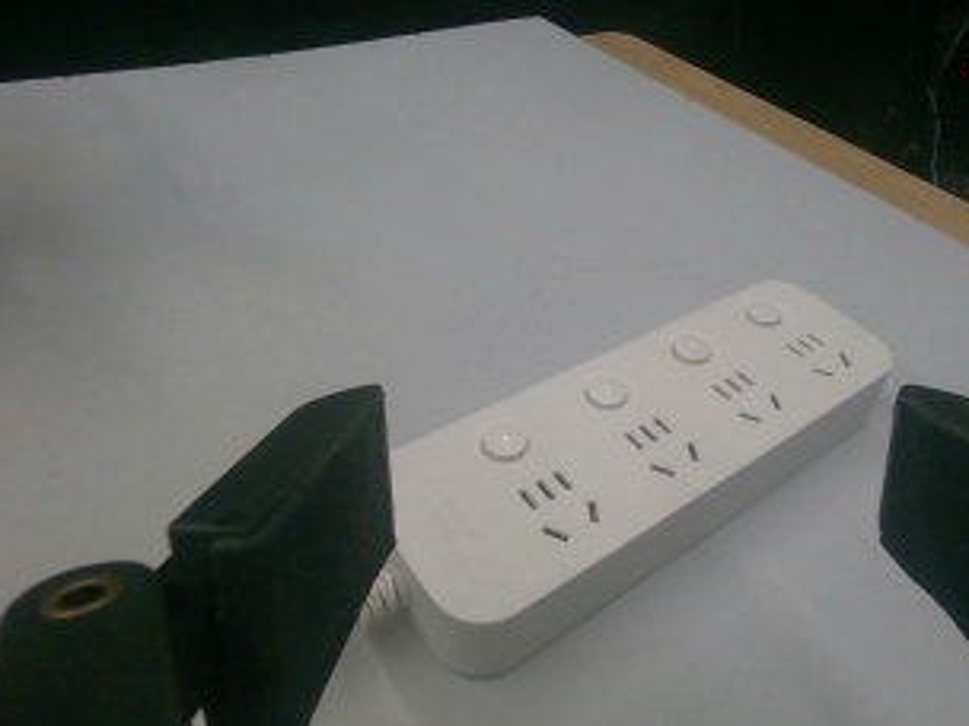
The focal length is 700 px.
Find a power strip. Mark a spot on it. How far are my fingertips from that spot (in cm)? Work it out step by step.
Where the fingertips would meet: at (617, 422), depth ≈ 11.2 cm
Power strip: at (556, 491), depth ≈ 21.1 cm
Ahead = object depth - fingertip depth = 21.1 - 11.2 = 9.9 cm
Right of the fingertips ≈ -1.1 cm
Down from the fingertips ≈ 2.7 cm
Distance = √(ahead² + right² + down²) = √(9.9² + (-1.1)² + 2.7²) = 10.3 cm
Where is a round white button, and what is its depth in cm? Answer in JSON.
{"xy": [604, 390], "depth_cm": 24.3}
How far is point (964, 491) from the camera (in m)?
0.08
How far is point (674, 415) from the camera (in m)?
0.24
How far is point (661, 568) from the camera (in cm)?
23.1
